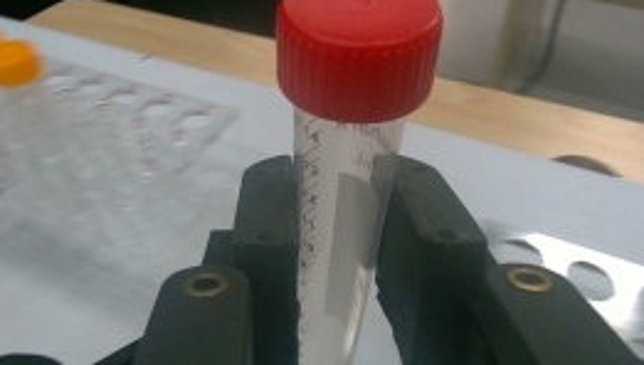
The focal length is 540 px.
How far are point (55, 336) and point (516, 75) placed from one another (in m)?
1.71

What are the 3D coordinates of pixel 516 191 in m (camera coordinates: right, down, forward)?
(0.118, 0.006, 0.332)

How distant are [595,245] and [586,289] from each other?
5.02 inches

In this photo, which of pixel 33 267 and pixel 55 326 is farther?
pixel 33 267

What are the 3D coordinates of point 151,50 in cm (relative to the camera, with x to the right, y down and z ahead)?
(-16.1, -12.4, 50.6)

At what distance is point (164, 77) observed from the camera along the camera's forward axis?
43.1cm

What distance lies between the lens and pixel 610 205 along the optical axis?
12.68 inches

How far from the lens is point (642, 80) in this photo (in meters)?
1.73

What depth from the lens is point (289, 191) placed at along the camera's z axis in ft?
0.29

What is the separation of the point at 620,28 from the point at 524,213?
2.00 m

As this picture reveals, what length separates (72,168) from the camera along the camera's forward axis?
0.791 ft

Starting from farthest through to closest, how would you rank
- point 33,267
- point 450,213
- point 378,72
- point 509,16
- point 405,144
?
1. point 509,16
2. point 405,144
3. point 33,267
4. point 450,213
5. point 378,72

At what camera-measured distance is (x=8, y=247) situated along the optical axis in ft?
0.97

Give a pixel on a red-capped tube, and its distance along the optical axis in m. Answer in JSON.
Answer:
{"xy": [344, 159], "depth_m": 0.073}

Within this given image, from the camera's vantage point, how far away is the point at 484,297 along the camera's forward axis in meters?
0.07

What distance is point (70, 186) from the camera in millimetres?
236

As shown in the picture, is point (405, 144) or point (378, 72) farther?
point (405, 144)

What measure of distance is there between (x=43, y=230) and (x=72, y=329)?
75 mm
